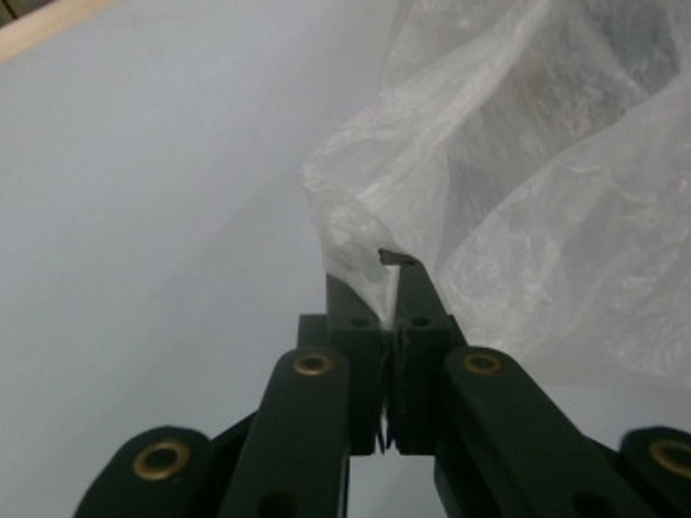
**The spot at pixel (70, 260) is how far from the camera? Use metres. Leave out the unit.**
0.186

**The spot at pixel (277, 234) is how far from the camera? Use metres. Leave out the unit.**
0.192

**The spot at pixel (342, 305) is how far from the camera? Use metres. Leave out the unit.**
0.091

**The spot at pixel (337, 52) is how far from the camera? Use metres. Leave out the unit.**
0.252

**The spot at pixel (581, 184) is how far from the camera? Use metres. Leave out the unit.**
0.172

